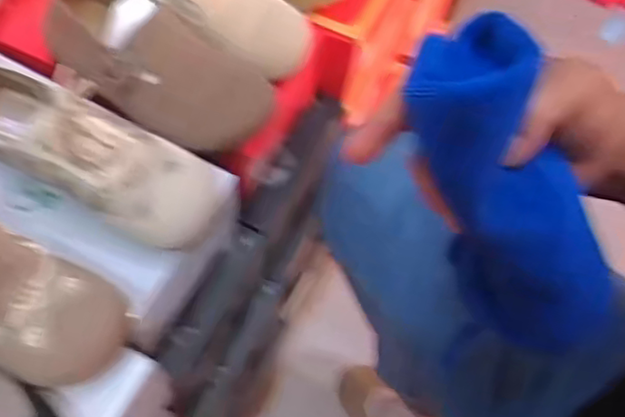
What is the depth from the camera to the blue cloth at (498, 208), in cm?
29.3
